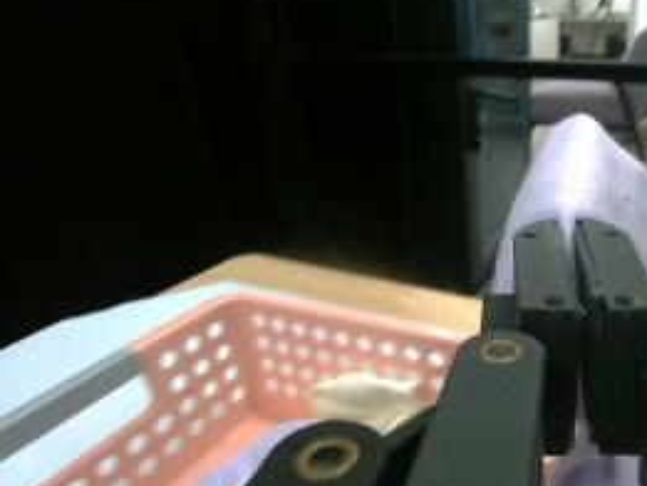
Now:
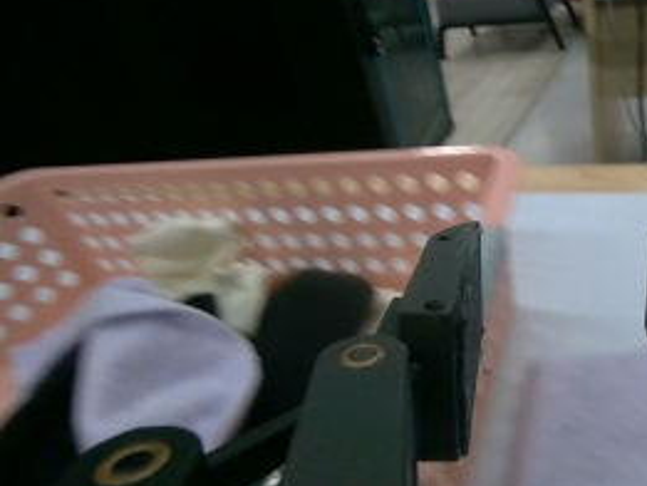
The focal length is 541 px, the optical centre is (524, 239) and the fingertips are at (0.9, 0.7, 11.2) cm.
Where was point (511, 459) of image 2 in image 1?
out of view
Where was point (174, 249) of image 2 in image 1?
[354, 397]
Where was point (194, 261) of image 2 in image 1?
[368, 409]
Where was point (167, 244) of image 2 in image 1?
[349, 391]
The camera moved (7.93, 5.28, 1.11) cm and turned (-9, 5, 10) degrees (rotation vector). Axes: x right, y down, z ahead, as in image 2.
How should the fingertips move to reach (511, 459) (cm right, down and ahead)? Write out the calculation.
In image 1: out of view, so can't triangulate
Depth by eye ≈ 20.3 cm
Right of the camera = (x − centre x) × depth / focal length = (511 − 524) × 20.3 / 541 = -0.5 cm
Down from the camera = (y − centre y) × depth / focal length = (459 − 239) × 20.3 / 541 = 8.3 cm
Offset = (right, down, depth) − fingertips = (-0.5, 8.3, 20.3) − (0.9, 0.7, 11.2) = (-1.4, 7.6, 9.1) cm
If I closed now, would that point be between the fingertips? no
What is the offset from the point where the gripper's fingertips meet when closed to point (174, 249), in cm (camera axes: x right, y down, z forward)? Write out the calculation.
In image 1: (354, 397)
Lens distortion: small
With the camera's turn undone = (354, 397) rotated by (9, -5, -10) degrees = (331, 342)
Disparity in x = 331 − 174 = 157 px
Pixels from centre = 331 − 524 = -193 px
Depth = (focal length × move right − pixels from centre × move ahead) / disparity = (541 × 7.93 − (-193) × 1.11) / 157 = (4290.13 − (-214.23)) / 157 = 4504.36 / 157 = 28.7 cm
Right of the camera = (x − centre x) × depth / focal length = (174 − 524) × 28.7 / 541 = -18.6 cm
Down from the camera = (y − centre y) × depth / focal length = (249 − 239) × 28.7 / 541 = 0.5 cm
Offset = (right, down, depth) − fingertips = (-18.6, 0.5, 28.7) − (0.9, 0.7, 11.2) = (-19.5, -0.2, 17.5) cm
If I closed now, would that point be between the fingertips? no
